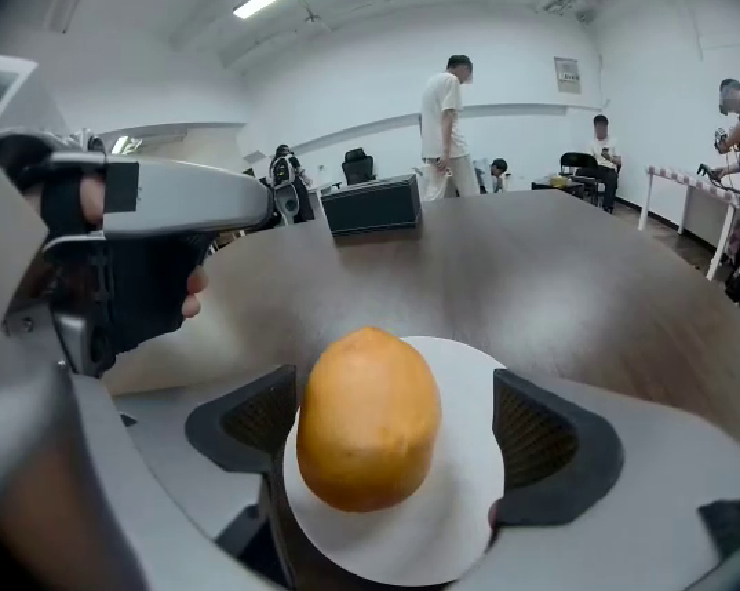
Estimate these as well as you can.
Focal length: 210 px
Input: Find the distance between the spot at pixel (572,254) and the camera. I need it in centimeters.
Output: 21.8 centimeters
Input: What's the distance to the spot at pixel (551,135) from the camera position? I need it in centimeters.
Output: 204.0 centimeters
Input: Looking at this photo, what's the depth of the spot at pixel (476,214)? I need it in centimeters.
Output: 42.1 centimeters
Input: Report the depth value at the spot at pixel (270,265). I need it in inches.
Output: 18.4 inches
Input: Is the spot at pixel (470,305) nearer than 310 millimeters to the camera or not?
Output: yes
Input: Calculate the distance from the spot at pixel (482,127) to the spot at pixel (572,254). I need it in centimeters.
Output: 358.7 centimeters
